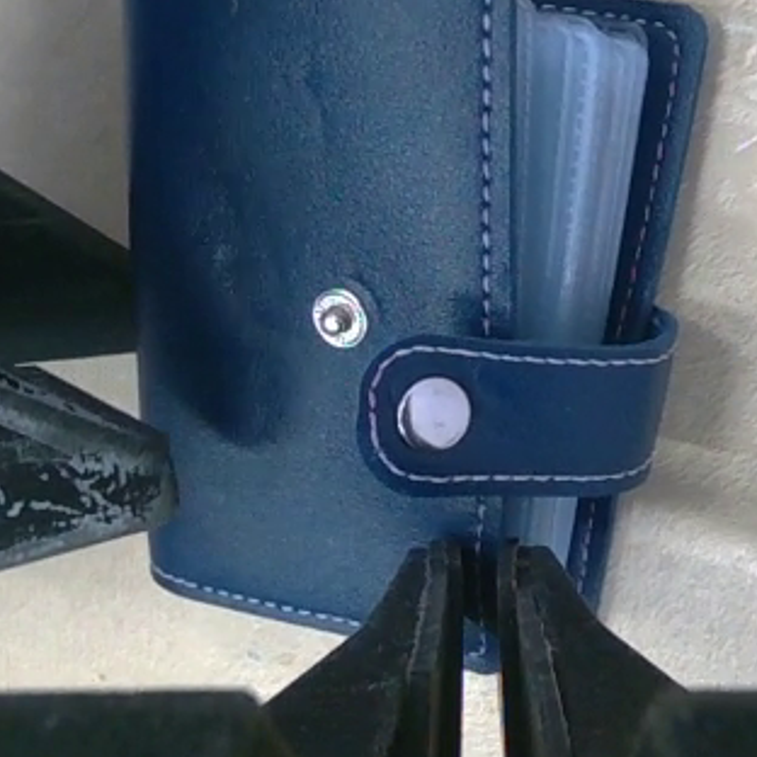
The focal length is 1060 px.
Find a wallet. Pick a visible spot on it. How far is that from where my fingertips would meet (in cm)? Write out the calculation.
Where the fingertips would meet: pixel (482, 594), depth ≈ 14.6 cm
Wallet: pixel (384, 418), depth ≈ 13.7 cm
Ahead = object depth - fingertip depth = 13.7 - 14.6 = -0.9 cm
Right of the fingertips ≈ -1.3 cm
Down from the fingertips ≈ -2.5 cm
Total distance = √(ahead² + right² + down²) = √((-0.9)² + (-1.3)² + (-2.5)²) = 3.0 cm
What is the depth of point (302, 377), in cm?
15.3
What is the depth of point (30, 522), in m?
0.135
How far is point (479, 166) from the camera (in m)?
0.133
